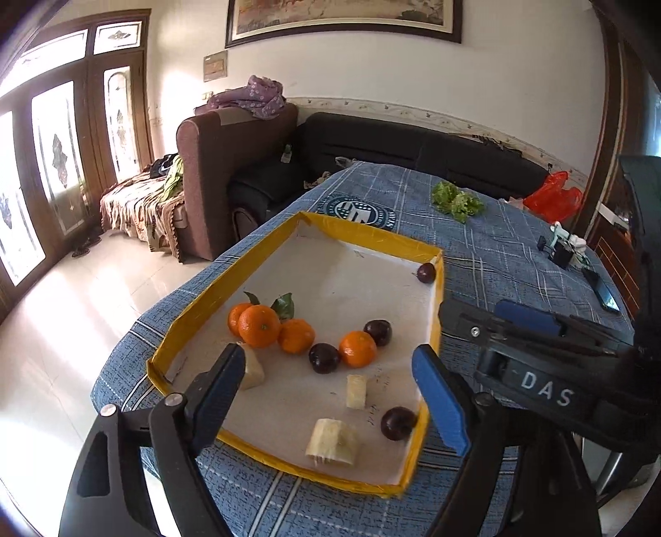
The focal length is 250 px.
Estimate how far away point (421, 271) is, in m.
0.32
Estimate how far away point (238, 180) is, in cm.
126.3
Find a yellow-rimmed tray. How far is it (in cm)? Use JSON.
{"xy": [347, 274], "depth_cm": 33.2}
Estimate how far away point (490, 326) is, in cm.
9.8
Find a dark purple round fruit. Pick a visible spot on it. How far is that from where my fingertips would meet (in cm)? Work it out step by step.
Where the fingertips would meet: pixel (328, 344), depth ≈ 13.1 cm
Dark purple round fruit: pixel (324, 357), depth ≈ 21.3 cm
Forward = object depth - fingertip depth = 21.3 - 13.1 = 8.2 cm
Right of the fingertips ≈ -0.4 cm
Down from the fingertips ≈ 3.4 cm
Distance = √(forward² + right² + down²) = √(8.2² + (-0.4)² + 3.4²) = 8.9 cm
